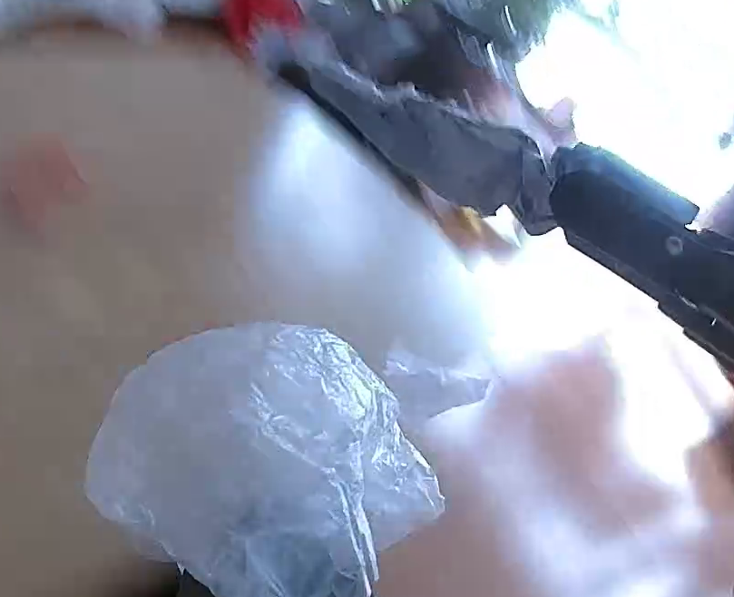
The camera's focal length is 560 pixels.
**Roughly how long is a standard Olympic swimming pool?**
50 metres

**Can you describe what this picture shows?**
A blurry close-up shows crinkled clear plastic near a tan surface, with a dark gripper-like arm reaching in from the right and very bright light behind it.

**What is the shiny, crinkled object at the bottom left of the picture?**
Clear plastic wrapping or bag

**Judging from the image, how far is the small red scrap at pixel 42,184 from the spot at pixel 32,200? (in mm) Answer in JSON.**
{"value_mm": 21}

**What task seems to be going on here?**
Possibly handling plastic-wrapped items

